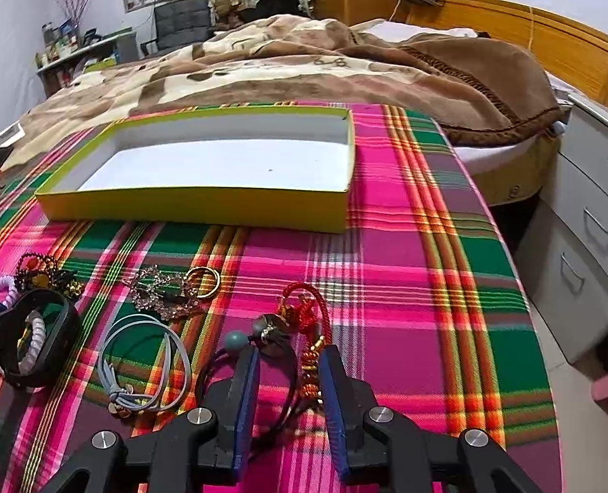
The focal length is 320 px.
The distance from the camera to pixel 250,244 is 20 centimeters.
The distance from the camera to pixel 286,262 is 19 centimeters.
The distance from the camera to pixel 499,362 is 13 centimeters.
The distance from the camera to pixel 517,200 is 69 centimeters.
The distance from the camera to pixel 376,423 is 7 centimeters.
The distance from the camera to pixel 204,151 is 30 centimeters.
